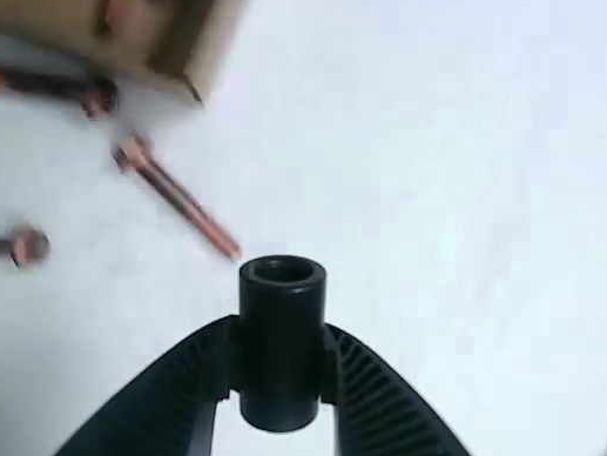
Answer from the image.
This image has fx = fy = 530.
Question: Before I go further, how long is the sleeve? Reply in plain English.
Answer: The span of the sleeve along its longest direction is 4.4cm.

Question: Teleop here, how wide is the sleeve so I can set the jaws? Reply in plain English.
Answer: The physical width of the sleeve comes out to 2.2cm.

Question: Quick one: depth of the sleeve? Reply in plain English.
Answer: Seen from the camera, the sleeve lies at a depth of 12.1cm.

